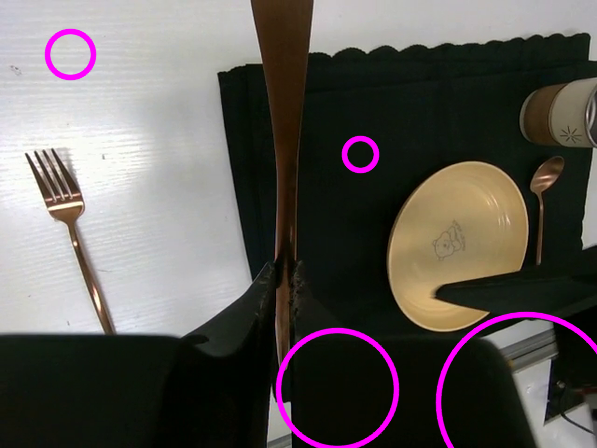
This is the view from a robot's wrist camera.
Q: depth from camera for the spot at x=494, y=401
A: 3.0cm
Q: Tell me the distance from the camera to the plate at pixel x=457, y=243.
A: 44.1cm
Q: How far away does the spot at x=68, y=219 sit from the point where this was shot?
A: 30.0cm
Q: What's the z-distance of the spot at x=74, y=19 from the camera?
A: 27.6cm
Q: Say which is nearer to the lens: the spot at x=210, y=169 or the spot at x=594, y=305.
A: the spot at x=594, y=305
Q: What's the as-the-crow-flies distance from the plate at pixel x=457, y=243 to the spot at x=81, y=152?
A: 40.5cm
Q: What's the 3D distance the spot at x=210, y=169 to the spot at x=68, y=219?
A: 12.4cm
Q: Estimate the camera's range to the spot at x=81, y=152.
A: 29.6cm
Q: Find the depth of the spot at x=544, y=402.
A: 58.2cm
